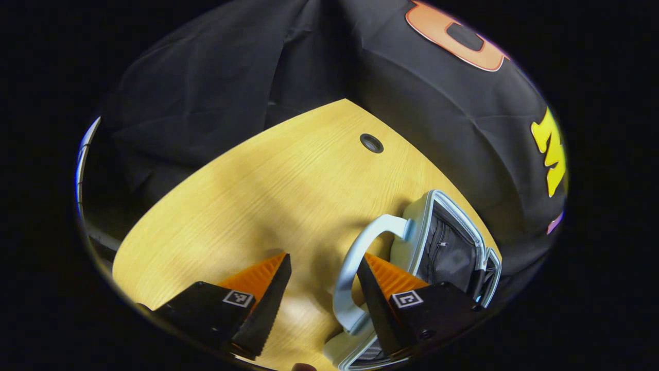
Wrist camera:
Q1. What's the range from the camera to the surface at [305, 190]?
A1. roughly 0.198 m

Q2. Please report the distance between the lens and the table located at [247, 205].
A2. roughly 0.160 m

Q3. Estimate the distance from the camera to the surface at [318, 264].
A3. roughly 0.157 m

Q4. distance from camera to the suitcase located at [414, 211]?
A4. roughly 0.193 m

Q5. Tell me the distance between the suitcase located at [414, 211] and the table located at [247, 205].
A5. roughly 0.203 m

Q6. Roughly how much farther back than the surface at [219, 280] is the surface at [302, 121]?
A6. roughly 0.164 m

Q7. What distance is the surface at [441, 91] from the camera at?
A7. roughly 0.243 m

